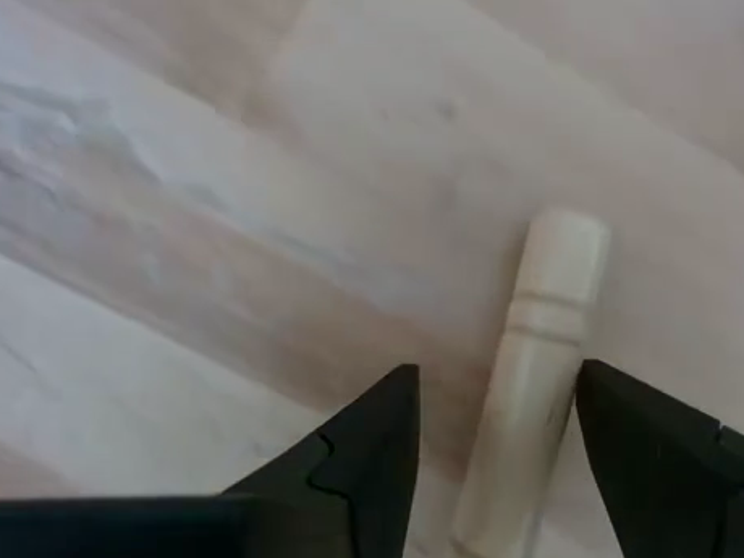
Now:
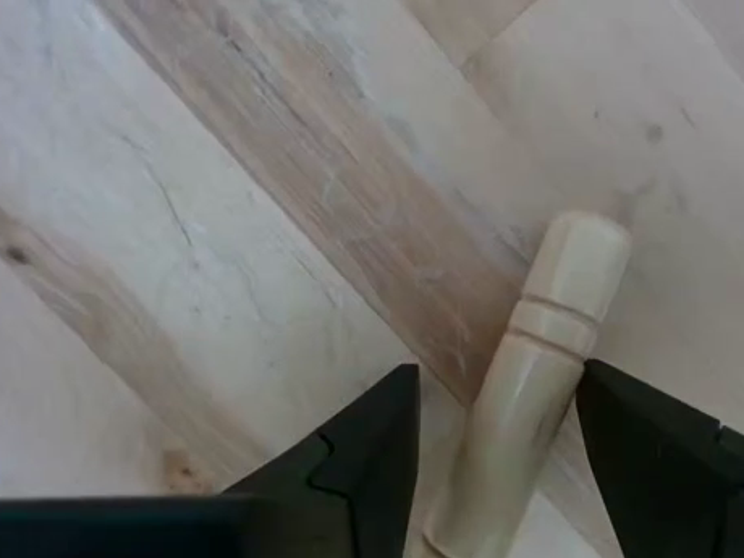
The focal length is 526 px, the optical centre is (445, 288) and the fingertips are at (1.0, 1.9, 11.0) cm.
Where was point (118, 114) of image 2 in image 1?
out of view
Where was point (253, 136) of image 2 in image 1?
[61, 251]
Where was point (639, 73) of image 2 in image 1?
[412, 60]
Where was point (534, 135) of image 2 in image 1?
[333, 154]
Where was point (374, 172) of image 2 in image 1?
[192, 243]
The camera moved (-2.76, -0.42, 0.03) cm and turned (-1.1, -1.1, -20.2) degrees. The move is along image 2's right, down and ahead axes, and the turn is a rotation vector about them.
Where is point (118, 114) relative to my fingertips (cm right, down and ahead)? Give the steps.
In image 1: out of view, so can't triangulate
Depth ≈ 9.9 cm
Right of the camera = (x - centre x) · depth / focal length = (118 - 445) · 9.9 / 526 = -6.2 cm
Down from the camera = (y - centre y) · depth / focal length = (114 - 288) · 9.9 / 526 = -3.3 cm
Offset = (right, down, depth) - fingertips = (-6.2, -3.3, 9.9) - (1.0, 1.9, 11.0) = (-7.2, -5.2, -1.1) cm
Would the fingertips close on that exact spot? no
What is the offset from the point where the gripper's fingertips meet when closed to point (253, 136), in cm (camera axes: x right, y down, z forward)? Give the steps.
In image 1: (61, 251)
Lens distortion: small
With the camera's turn undone = (61, 251) rotated by (1.1, 1.1, 20.2) degrees = (112, 114)
Parallax in x = 112 - 253 = -141 px
Pixels from centre = 112 - 445 = -333 px
Depth = (focal length · move right - pixels from centre · move ahead) / parallax = (526 · (-2.76) - (-333) · 0.03) / (-141) = (-1451.76 - (-9.99)) / (-141) = -1441.77 / (-141) = 10.2 cm
Right of the camera = (x - centre x) · depth / focal length = (253 - 445) · 10.2 / 526 = -3.7 cm
Down from the camera = (y - centre y) · depth / focal length = (136 - 288) · 10.2 / 526 = -2.9 cm
Offset = (right, down, depth) - fingertips = (-3.7, -2.9, 10.2) - (1.0, 1.9, 11.0) = (-4.7, -4.8, -0.8) cm
Would the fingertips close on that exact spot? no
